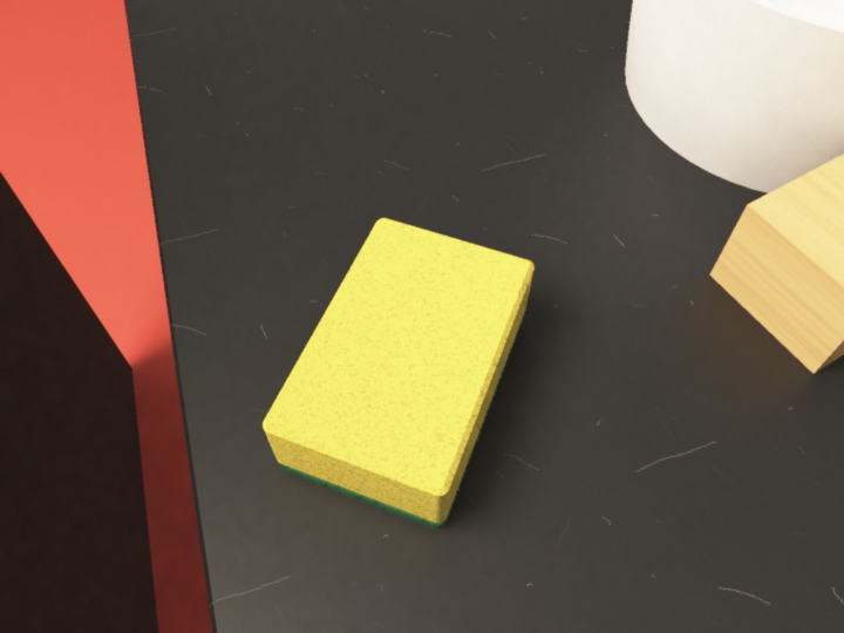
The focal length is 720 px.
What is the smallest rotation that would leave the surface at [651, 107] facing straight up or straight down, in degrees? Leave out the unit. 82
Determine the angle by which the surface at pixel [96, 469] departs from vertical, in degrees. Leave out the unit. 0
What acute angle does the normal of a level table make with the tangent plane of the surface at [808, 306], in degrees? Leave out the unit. 0
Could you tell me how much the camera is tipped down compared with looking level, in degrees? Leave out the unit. 56
